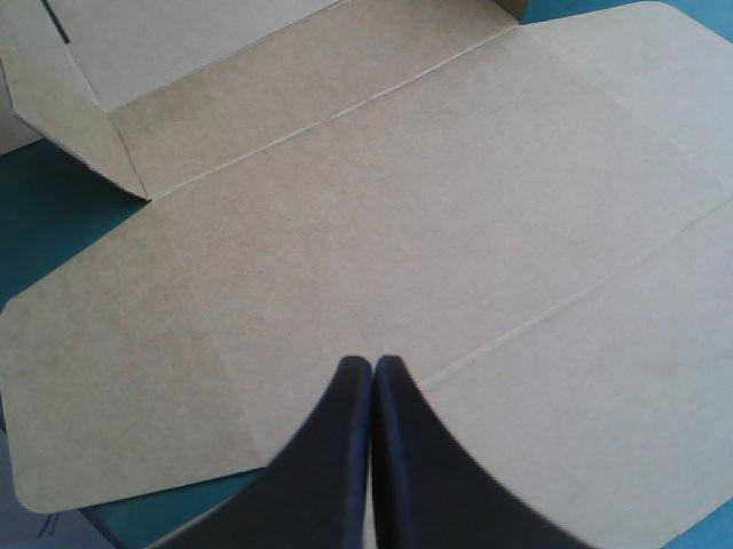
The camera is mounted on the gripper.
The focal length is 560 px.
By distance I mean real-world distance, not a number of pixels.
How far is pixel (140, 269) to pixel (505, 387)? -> about 7.7 inches
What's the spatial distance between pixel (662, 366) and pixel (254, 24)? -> about 14.1 inches
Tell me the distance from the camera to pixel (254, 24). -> about 17.1 inches
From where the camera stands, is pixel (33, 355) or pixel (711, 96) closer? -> pixel (33, 355)
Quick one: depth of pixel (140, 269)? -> about 12.0 inches
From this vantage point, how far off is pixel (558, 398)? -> about 9.9 inches
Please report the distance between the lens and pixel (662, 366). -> about 10.2 inches
